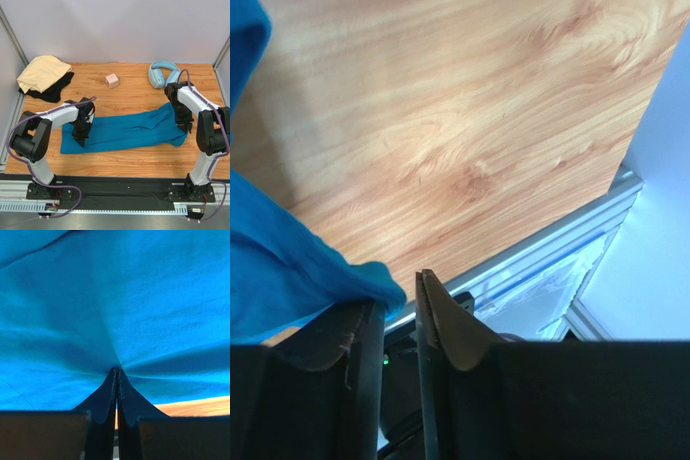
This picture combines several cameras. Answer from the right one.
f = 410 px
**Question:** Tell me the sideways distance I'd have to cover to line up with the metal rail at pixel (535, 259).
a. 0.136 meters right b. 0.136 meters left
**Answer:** a

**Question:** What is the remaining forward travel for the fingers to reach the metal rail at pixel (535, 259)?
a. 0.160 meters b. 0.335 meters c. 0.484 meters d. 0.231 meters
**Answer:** a

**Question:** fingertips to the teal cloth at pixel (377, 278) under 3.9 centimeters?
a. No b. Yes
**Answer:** b

